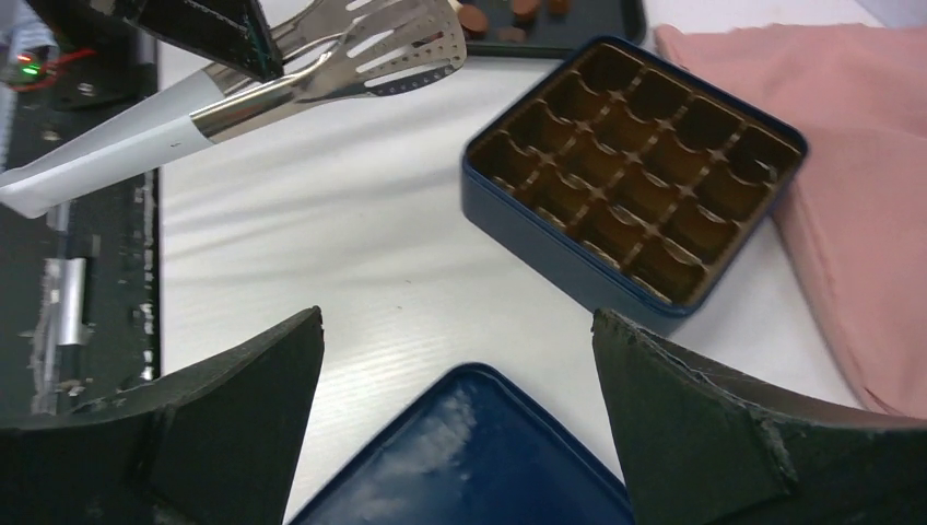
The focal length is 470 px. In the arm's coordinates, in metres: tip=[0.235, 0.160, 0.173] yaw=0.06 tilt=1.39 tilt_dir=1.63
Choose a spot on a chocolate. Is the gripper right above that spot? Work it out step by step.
Chocolate: at (474, 27)
Going straight down, the gripper lands at: (453, 417)
Offset right in the image ≈ 0.016 m
Offset up in the image ≈ 0.353 m
Image right, in the arm's axes = (cos(yaw), sin(yaw)) = (cos(0.06), sin(0.06)) = (0.998, 0.060)
Image up, in the arm's axes = (-sin(yaw), cos(yaw)) = (-0.060, 0.998)
Move = offset right × image right + offset up × image up = 0.016 × (0.998, 0.060) + 0.353 × (-0.060, 0.998) = (-0.005, 0.353) m
New position = tip + move = (0.235, 0.160) + (-0.005, 0.353) = (0.230, 0.513) m
Length of the move = √((-0.005)² + 0.353²) = 0.353 m
Lined up (within 0.02 m)? 0.353 ≥ 0.02, so no
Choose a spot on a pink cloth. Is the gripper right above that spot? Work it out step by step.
Pink cloth: at (835, 77)
Going straight down, the gripper lands at: (453, 417)
Offset right in the image ≈ 0.312 m
Offset up in the image ≈ 0.266 m
Image right, in the arm's axes = (cos(yaw), sin(yaw)) = (cos(0.06), sin(0.06)) = (0.998, 0.060)
Image up, in the arm's axes = (-sin(yaw), cos(yaw)) = (-0.060, 0.998)
Move = offset right × image right + offset up × image up = 0.312 × (0.998, 0.060) + 0.266 × (-0.060, 0.998) = (0.295, 0.284) m
New position = tip + move = (0.235, 0.160) + (0.295, 0.284) = (0.530, 0.444) m
Length of the move = √(0.295² + 0.284²) = 0.409 m
Lined up (within 0.02 m)? 0.409 ≥ 0.02, so no
